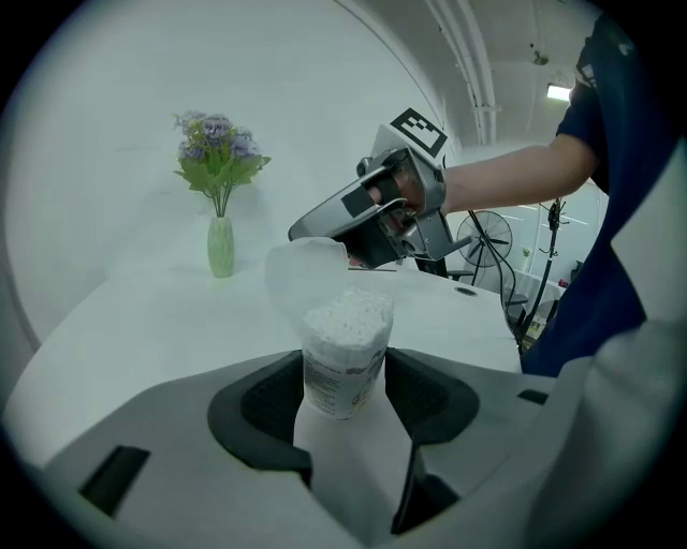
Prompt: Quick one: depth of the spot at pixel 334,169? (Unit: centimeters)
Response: 58.2

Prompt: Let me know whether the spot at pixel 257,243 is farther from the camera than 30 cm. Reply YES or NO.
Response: YES

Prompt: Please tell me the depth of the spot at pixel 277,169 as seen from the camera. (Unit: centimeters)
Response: 43.5

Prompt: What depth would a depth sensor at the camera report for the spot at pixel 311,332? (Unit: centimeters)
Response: 7.2

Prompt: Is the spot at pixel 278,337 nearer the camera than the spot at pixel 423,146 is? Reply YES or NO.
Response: NO

